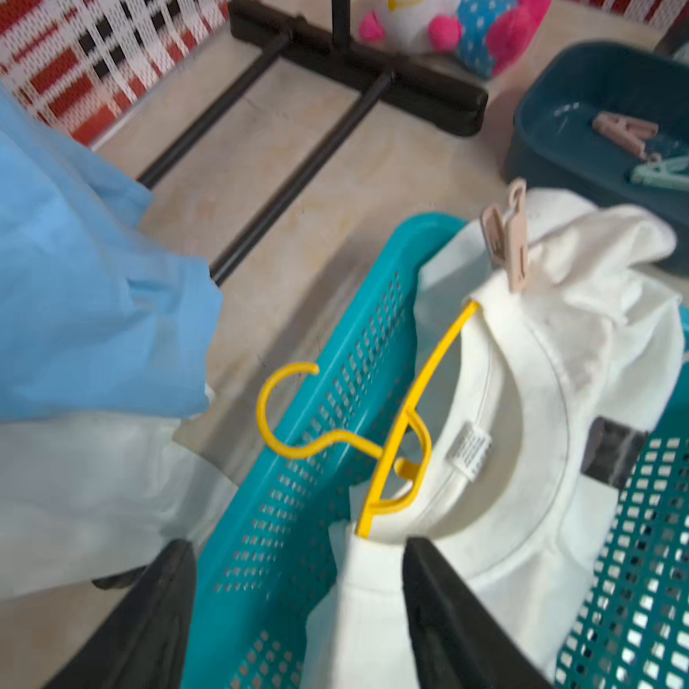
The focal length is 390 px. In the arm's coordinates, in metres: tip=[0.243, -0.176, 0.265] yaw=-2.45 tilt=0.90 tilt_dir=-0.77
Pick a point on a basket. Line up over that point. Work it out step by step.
Basket: pixel (670, 620)
Spot straight below the gripper: (337, 535)
Error right in the picture: about 0.188 m
Error up in the picture: about -0.039 m
Picture right, in the arm's axes = (cos(yaw), sin(yaw)) = (cos(-2.45), sin(-2.45)) = (-0.770, -0.638)
Picture up, in the arm's axes = (-sin(yaw), cos(yaw)) = (0.638, -0.770)
Move = error right * picture right + error up * picture up = 0.188 * (-0.770, -0.638) + (-0.039) * (0.638, -0.770) = (-0.170, -0.090) m
Goal = tip + move = (0.243, -0.176) + (-0.170, -0.090) = (0.073, -0.266) m
Distance to move = sqrt((-0.170)^2 + (-0.090)^2) = 0.192 m
Lined up to begin with (within 0.02 m)? 0.192 >= 0.02, so no
